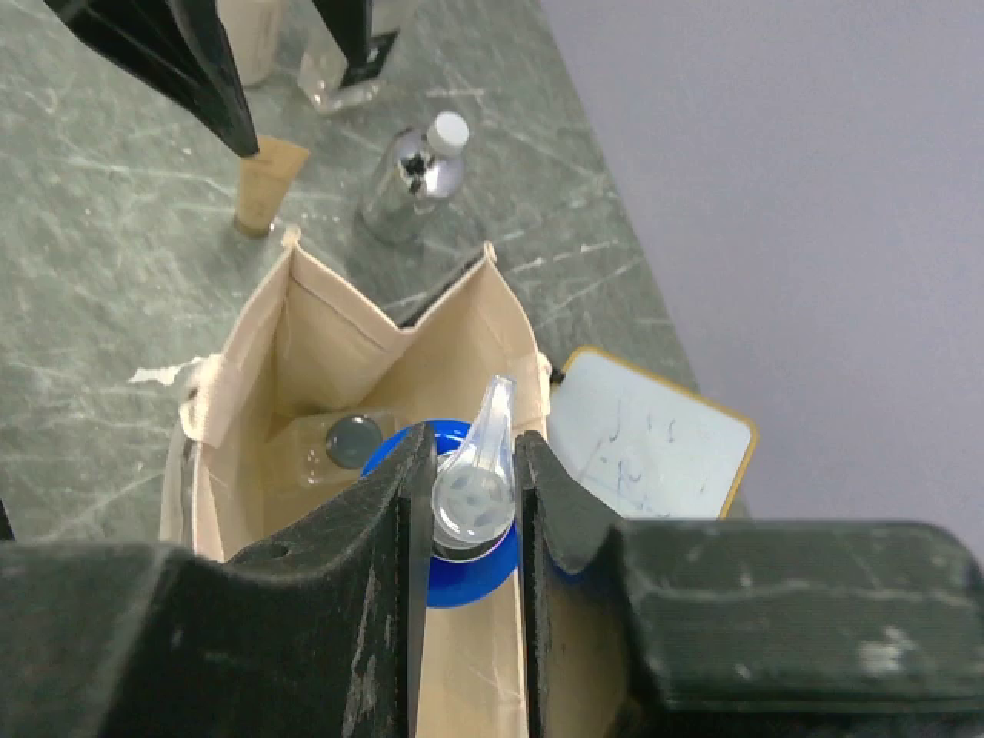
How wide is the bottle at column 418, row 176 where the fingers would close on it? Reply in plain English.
Close to 6.7 centimetres.
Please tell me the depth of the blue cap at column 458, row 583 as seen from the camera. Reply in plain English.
Close to 15.1 centimetres.
